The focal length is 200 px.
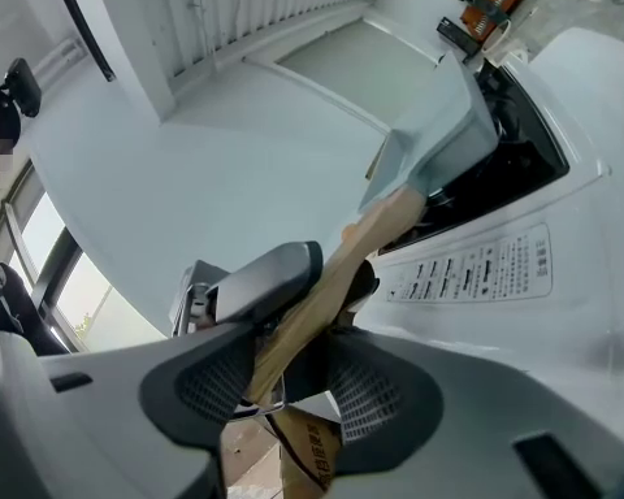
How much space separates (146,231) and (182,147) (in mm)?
678

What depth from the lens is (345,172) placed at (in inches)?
55.68

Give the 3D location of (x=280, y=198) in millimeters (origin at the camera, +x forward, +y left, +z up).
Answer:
(1263, 211, 343)

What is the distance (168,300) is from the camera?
3.289 ft

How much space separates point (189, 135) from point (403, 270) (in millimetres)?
1666

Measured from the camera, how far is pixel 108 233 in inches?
36.77

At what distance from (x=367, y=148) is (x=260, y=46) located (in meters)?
1.70

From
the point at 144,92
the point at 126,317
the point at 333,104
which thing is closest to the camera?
the point at 144,92

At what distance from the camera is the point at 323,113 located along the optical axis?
1480 millimetres

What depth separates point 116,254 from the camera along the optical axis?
36.91 inches

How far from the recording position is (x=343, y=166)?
4.662 feet

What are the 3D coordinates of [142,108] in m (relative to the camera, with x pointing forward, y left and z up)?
(1.018, 1.397, 1.151)

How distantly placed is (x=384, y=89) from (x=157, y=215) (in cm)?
294.0

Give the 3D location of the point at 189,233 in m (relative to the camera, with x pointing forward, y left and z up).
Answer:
(1.091, 0.773, 0.090)

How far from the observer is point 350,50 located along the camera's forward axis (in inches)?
82.91

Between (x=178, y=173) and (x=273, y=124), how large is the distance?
2.720 ft

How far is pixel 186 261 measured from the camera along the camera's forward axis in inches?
41.93

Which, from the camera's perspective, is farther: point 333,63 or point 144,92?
point 333,63

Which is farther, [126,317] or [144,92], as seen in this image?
[126,317]

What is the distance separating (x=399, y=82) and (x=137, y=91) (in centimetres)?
321.7

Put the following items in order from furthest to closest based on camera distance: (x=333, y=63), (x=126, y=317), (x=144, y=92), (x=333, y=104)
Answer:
(x=333, y=63), (x=333, y=104), (x=126, y=317), (x=144, y=92)

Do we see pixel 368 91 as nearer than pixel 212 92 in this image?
No

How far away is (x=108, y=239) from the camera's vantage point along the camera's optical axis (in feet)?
3.05
